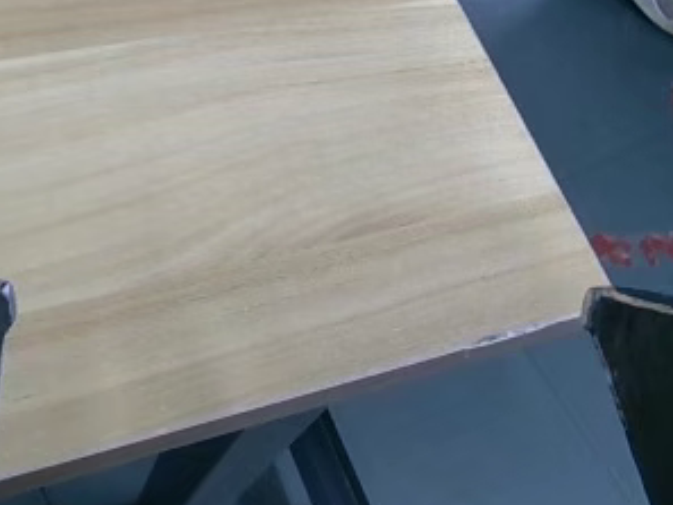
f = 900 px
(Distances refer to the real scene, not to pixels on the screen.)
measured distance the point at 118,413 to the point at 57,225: 4.6 centimeters
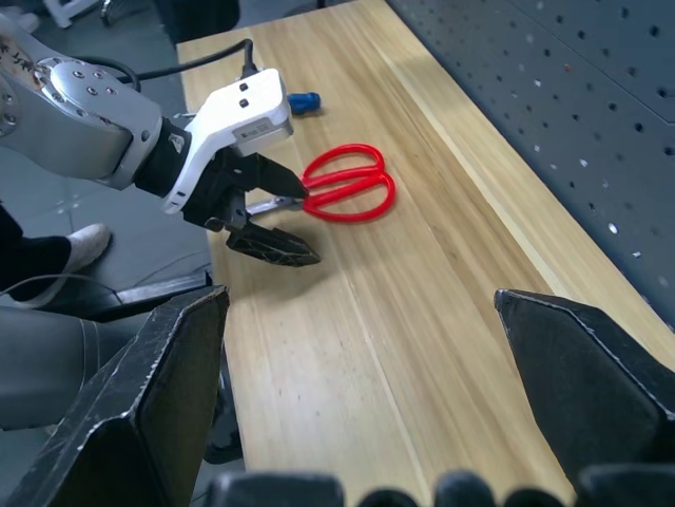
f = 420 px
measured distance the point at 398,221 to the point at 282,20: 37.5 centimeters
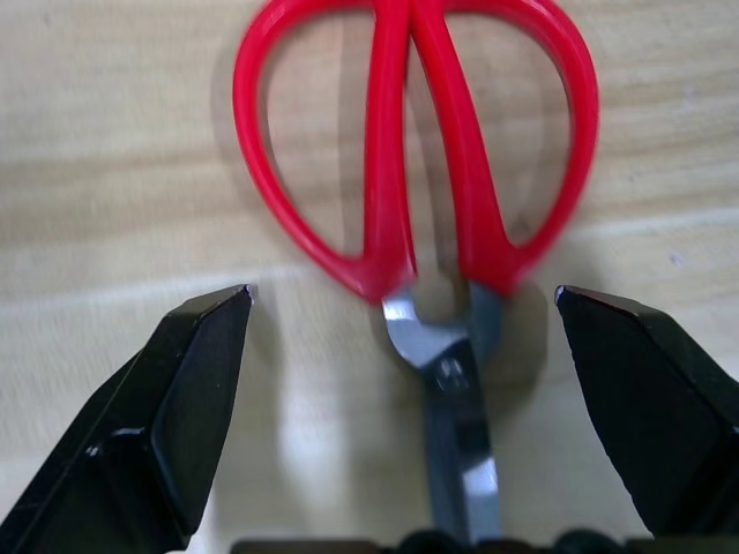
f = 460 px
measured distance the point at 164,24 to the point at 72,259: 6.7 centimeters
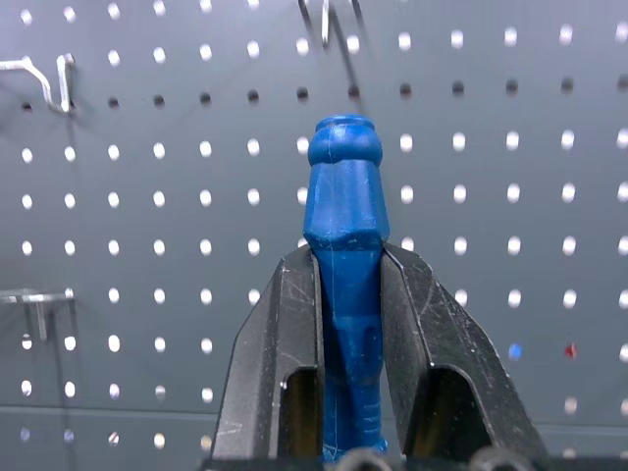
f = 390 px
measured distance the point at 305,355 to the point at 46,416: 18.8 centimeters
